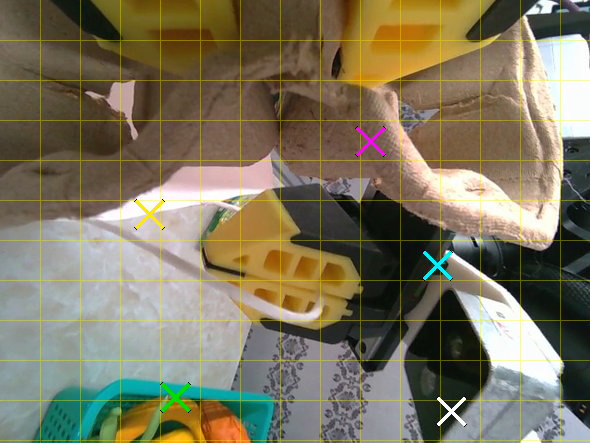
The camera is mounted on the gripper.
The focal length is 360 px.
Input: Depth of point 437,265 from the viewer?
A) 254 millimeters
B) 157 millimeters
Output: B
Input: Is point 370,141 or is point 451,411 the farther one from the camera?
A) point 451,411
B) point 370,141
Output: A
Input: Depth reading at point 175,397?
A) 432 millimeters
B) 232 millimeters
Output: A
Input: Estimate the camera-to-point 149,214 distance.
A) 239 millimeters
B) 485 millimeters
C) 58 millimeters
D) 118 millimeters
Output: B
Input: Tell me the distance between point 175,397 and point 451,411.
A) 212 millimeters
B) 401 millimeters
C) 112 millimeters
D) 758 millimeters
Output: B
